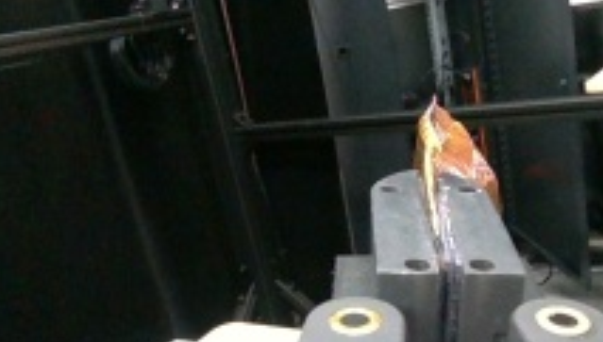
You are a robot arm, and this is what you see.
Input: Is the surface at [434, 46] nearer the camera than the surface at [179, 187], or is it the reverse?
Output: surface at [179, 187]
Input: What's the depth of the surface at [128, 69] in this frame (m)? Digits only.
Output: 1.42
Input: Give me the range from the camera to the surface at [75, 139]. Report lengths in m. Digits only.
Output: 1.33
Input: Any idea how far the surface at [533, 139] is from the surface at [205, 252] (m)? Digits only.
Output: 0.99
Input: distance camera the surface at [205, 252]
Report lengths in m. Digits only.
Output: 1.62
Input: What's the front-to-back distance from the surface at [140, 55] to the surface at [533, 139], relative to the camera (m)? Digits only.
Output: 0.30
Input: How far is it from the surface at [434, 46] over to the surface at [75, 139] (m)? Digits only.
Output: 1.24
